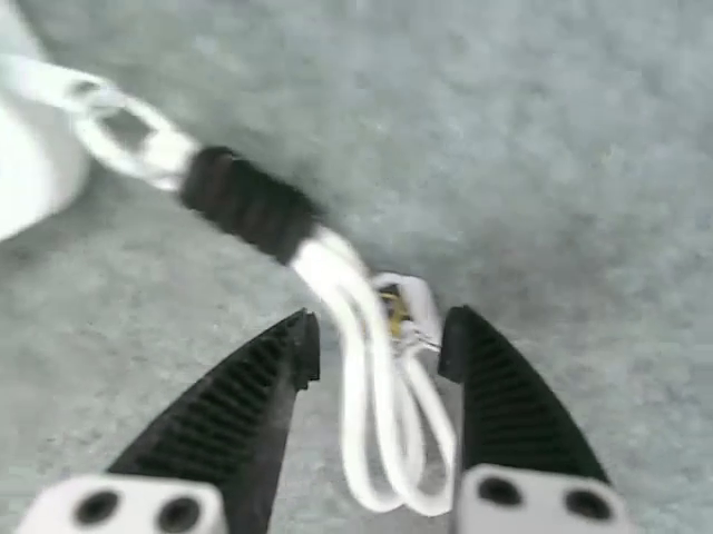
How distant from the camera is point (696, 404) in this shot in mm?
138

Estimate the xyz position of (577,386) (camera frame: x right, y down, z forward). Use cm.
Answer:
(6.2, 3.4, 13.9)

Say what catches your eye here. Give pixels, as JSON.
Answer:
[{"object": "zip cord", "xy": [333, 268]}]

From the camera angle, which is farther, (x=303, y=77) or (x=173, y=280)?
(x=173, y=280)

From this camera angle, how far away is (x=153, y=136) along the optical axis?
11.3 cm

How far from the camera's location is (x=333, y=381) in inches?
5.82

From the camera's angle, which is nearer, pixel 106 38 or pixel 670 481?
pixel 106 38

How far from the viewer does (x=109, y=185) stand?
0.12 meters

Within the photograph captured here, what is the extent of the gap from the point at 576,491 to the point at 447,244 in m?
0.06

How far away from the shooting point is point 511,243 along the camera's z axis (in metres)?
0.12

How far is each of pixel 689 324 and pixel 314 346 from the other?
3.68 inches

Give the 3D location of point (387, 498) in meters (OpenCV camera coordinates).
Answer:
(0.011, 0.075, 0.160)

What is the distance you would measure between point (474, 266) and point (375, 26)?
0.193 feet

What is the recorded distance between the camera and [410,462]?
0.15 m

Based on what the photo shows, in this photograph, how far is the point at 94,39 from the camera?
0.346ft

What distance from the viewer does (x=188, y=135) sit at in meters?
0.11

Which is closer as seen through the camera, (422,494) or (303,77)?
(303,77)

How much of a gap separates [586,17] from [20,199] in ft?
0.42
